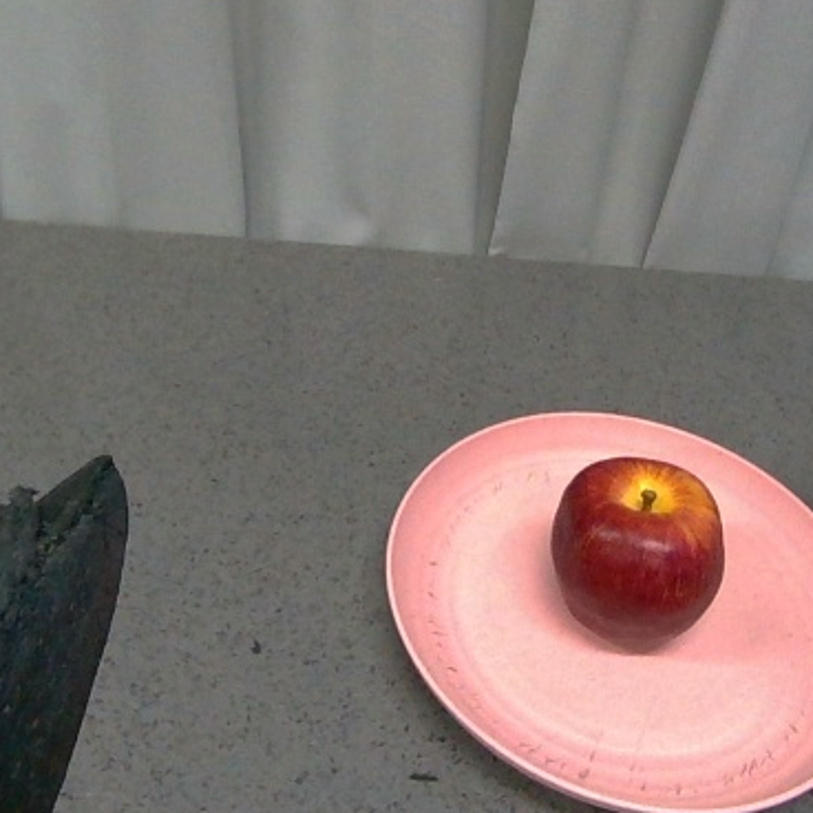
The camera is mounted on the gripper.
Q1. Without touching the camera, which way should the plate at [716, 725] be moved sideways so that it's centred horizontally in the frame?
A1. left

Q2. From what you can see, is the apple too wide to fit between fingers opened to 10 cm? Answer yes or no.
A2. no

Q3. Tell me whether the apple needs to go down or up in the image to reach the plate at [716, 725].
A3. down

Q4. For the apple to end up horizontally centred in the image, which way sideways does it need to move?
A4. left

